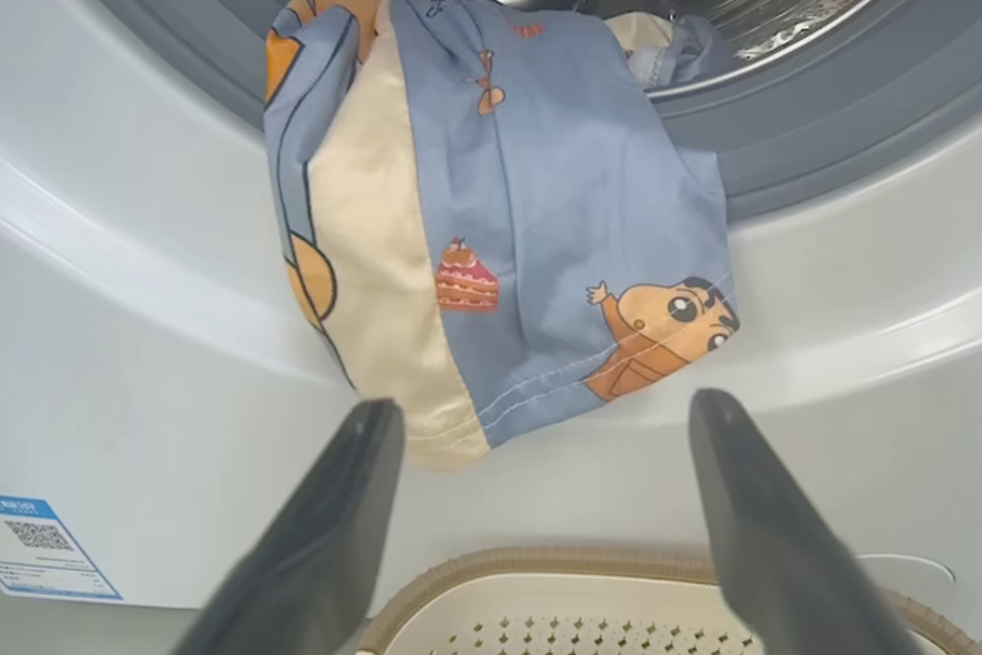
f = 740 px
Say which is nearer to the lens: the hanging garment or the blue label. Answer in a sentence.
Measured from the camera, the closer of the hanging garment and the blue label is the hanging garment.
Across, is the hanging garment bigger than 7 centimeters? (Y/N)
Y
